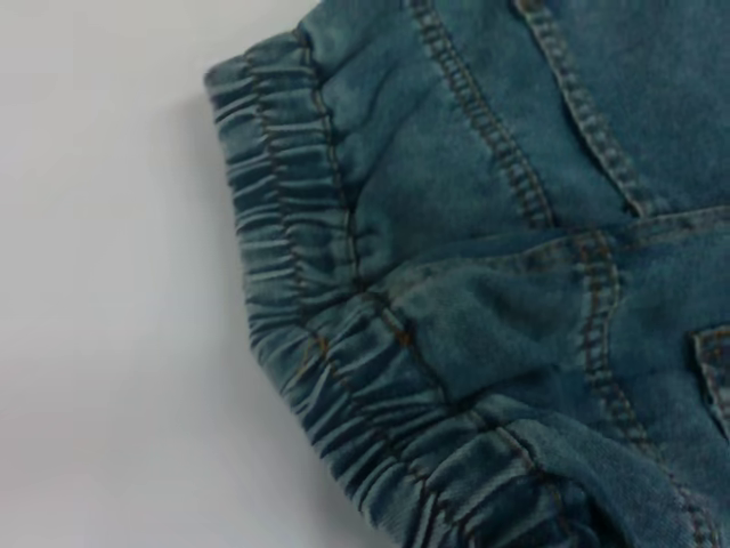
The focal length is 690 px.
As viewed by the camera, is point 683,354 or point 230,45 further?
point 230,45

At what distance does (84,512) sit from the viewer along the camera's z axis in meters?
0.242

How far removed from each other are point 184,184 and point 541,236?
140mm

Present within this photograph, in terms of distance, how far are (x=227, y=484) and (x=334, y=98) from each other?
15.2 centimetres

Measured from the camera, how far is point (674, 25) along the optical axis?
0.920ft

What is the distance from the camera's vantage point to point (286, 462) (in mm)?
242

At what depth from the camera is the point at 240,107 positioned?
0.913 feet

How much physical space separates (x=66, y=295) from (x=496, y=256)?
16.3cm

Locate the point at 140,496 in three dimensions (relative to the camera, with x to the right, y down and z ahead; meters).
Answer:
(-0.074, 0.076, 0.242)

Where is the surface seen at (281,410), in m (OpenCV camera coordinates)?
(-0.026, 0.048, 0.248)

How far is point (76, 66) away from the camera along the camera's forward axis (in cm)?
30.2

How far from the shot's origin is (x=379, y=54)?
283 mm

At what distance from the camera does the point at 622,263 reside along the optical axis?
0.238 meters

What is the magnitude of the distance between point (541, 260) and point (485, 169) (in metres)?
0.042

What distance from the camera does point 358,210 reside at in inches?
10.31

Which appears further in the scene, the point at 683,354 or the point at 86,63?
the point at 86,63

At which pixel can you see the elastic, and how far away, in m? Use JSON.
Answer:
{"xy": [309, 287], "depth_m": 0.251}
